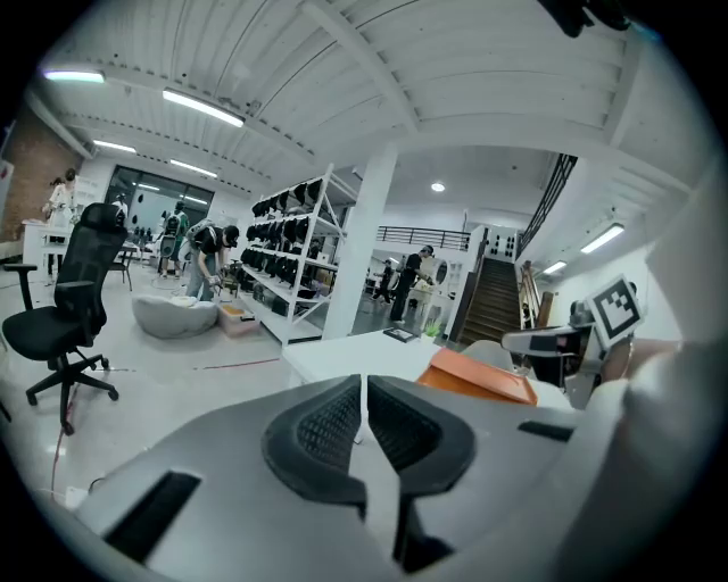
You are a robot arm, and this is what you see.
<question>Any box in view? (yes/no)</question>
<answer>yes</answer>
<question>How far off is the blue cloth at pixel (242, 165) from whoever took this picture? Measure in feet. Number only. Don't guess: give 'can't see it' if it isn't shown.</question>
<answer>can't see it</answer>
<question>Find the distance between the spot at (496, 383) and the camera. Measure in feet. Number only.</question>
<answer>1.0</answer>
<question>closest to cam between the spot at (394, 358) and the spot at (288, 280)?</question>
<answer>spot at (394, 358)</answer>
